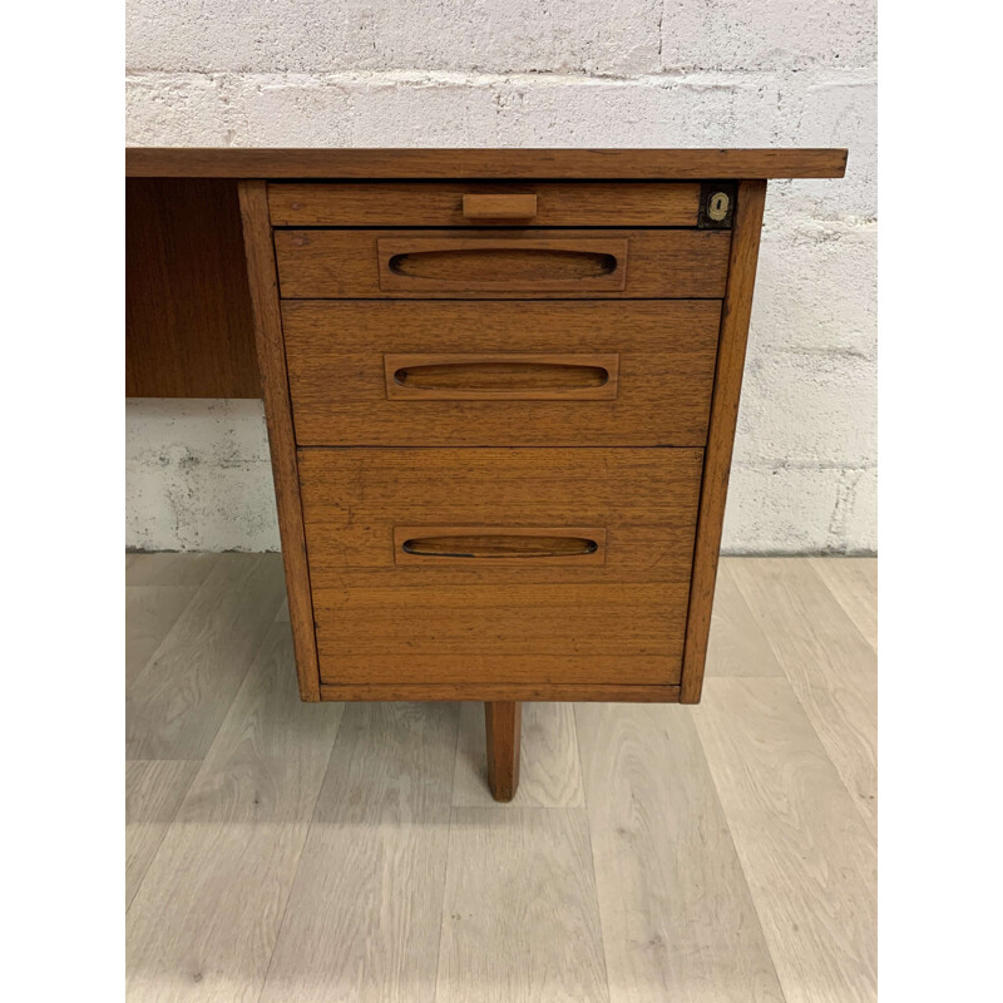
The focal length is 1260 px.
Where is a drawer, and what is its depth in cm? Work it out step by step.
Pixel: (500, 262)
Edge pixels: (278, 262), (726, 262)
Size in pixels = 726 − 278 = 448 px
Real size ≈ 41.0 cm
Distance = focal length × real size ÷ size in pixels = 1260 × 41.0 ÷ 448 = 115.3 cm
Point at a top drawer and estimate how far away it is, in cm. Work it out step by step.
Pixel: (487, 204)
Edge pixels: (268, 204), (697, 204)
Size in pixels = 697 − 268 = 429 px
Real size ≈ 38.7 cm
Distance = focal length × real size ÷ size in pixels = 1260 × 38.7 ÷ 429 = 113.7 cm
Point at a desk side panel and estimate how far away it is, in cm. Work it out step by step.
Pixel: (281, 425)
Edge pixels: (251, 181), (311, 700)
Size in pixels = √((311 − 251)² + (700 − 181)²) = 522 px
Real size ≈ 49.8 cm
Distance = focal length × real size ÷ size in pixels = 1260 × 49.8 ÷ 522 = 120.2 cm
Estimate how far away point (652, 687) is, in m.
1.30
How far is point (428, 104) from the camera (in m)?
1.72
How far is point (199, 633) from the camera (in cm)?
179.7
